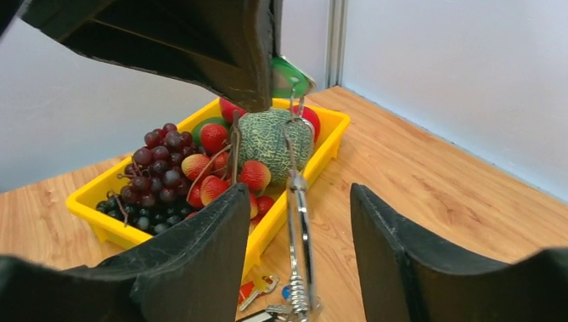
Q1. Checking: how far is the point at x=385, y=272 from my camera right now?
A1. 0.091 m.

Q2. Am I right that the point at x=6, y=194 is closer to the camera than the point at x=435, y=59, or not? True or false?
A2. true

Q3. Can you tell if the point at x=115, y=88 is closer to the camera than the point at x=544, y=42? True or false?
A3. false

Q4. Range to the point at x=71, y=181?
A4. Roughly 0.587 m from the viewpoint.

